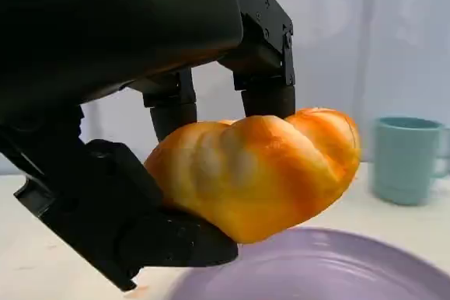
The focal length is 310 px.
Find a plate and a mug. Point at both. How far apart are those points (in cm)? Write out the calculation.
Plate: at (304, 269), depth ~ 24.2 cm
Mug: at (408, 142), depth ~ 34.0 cm
Gap across the image ~ 16.5 cm
Depth gap = 34.0 - 24.2 = 9.8 cm
Straight-line distance = sqrt(gap across the image**2 + depth gap**2) = sqrt(16.5**2 + 9.8**2) = 19.2 cm
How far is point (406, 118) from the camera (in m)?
0.388
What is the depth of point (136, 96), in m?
0.446
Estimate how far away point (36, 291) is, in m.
0.226
